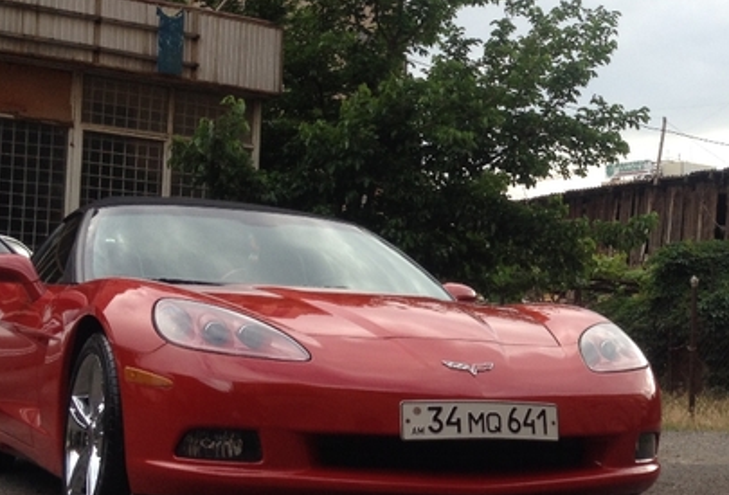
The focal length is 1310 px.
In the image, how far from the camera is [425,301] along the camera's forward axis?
4.98 m

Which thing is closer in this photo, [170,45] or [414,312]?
[414,312]

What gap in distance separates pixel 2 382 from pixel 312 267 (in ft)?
4.65

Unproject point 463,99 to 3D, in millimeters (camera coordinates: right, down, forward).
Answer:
(1182, -1758, 15715)

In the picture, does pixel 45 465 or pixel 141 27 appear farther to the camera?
pixel 141 27

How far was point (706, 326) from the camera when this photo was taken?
2716cm

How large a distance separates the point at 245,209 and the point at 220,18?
12.9 m

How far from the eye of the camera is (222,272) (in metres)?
5.12

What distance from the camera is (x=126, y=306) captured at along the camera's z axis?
4.39 meters

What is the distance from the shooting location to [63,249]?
5693 mm

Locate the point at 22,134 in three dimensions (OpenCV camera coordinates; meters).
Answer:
(-4.28, -1.42, 16.82)

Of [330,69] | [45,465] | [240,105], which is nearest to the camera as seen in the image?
[45,465]

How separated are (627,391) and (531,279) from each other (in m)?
13.3

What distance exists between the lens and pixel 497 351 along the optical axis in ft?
14.2

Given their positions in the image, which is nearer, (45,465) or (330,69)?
(45,465)

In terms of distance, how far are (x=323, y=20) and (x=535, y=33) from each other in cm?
319

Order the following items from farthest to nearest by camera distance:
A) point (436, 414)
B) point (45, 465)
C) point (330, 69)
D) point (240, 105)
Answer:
point (330, 69) → point (240, 105) → point (45, 465) → point (436, 414)

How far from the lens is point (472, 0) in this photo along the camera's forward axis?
18.4m

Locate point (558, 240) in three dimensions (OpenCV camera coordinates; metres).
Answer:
(2.57, -0.10, 17.31)

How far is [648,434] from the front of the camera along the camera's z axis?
15.0 ft

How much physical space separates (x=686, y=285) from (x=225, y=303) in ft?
82.9

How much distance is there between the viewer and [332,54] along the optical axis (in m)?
18.7

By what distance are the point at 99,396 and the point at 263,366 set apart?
27.3 inches
